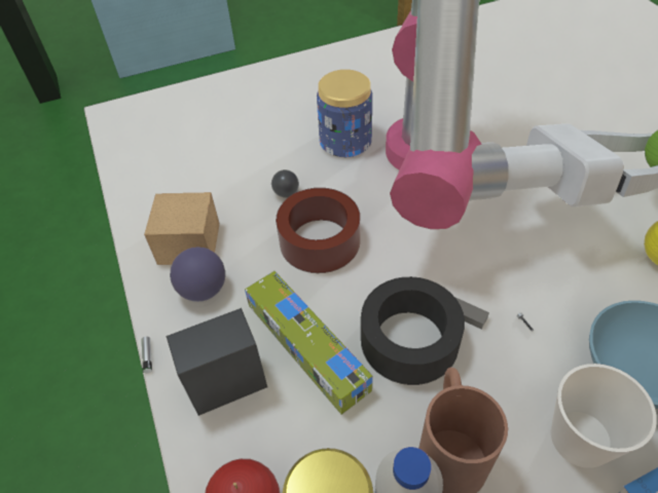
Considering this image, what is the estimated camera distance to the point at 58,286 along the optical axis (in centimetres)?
191.4

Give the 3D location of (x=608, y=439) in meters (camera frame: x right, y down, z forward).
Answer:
(0.284, 0.196, 0.588)

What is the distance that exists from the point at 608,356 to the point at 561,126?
0.279 metres

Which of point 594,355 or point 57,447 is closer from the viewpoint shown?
point 594,355

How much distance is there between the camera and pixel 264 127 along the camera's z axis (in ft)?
3.075

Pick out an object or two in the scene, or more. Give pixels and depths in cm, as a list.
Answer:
- ball (285, 183): 80.3 cm
- box (309, 342): 63.5 cm

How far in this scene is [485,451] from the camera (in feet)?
1.879

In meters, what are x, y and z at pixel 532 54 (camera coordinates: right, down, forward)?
(0.366, -0.346, 1.042)

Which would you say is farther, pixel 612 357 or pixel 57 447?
pixel 57 447

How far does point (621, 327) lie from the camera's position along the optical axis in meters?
0.657

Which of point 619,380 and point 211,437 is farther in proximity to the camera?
point 211,437

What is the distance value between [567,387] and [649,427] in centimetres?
7.6

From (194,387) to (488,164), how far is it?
0.390 meters

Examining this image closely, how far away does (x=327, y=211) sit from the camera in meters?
0.785

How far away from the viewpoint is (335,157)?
88.4 centimetres

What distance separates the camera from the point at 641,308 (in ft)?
2.126

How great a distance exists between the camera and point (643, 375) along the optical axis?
63.1 centimetres

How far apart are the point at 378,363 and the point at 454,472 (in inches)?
6.07
